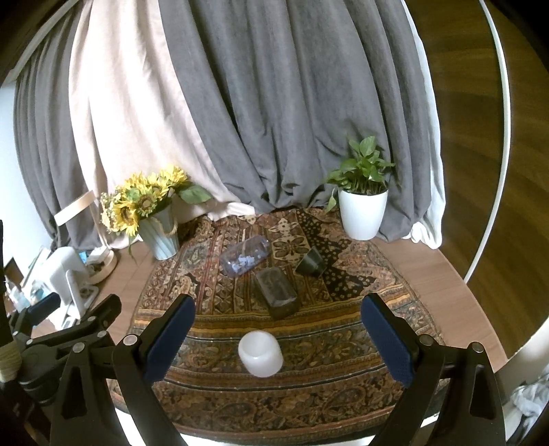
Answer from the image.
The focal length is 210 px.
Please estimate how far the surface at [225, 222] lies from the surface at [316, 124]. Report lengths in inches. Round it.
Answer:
18
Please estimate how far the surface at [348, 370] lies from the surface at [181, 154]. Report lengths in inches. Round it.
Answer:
27
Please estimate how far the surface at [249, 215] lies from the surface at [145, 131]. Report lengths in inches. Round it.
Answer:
18
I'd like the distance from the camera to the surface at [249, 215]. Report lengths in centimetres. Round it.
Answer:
70
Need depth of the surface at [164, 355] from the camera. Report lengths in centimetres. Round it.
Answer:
7
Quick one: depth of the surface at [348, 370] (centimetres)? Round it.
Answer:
28
